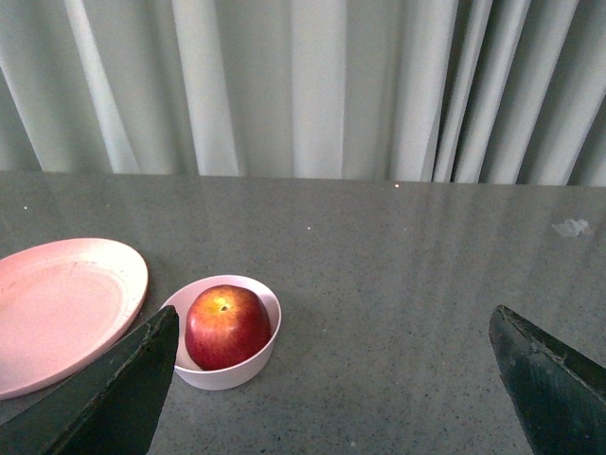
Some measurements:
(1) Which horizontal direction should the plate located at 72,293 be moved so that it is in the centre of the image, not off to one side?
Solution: right
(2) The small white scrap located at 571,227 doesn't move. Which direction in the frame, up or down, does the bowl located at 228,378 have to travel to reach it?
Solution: up
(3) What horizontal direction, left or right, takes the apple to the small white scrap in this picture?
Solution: right
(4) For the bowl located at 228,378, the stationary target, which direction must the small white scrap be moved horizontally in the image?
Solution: left
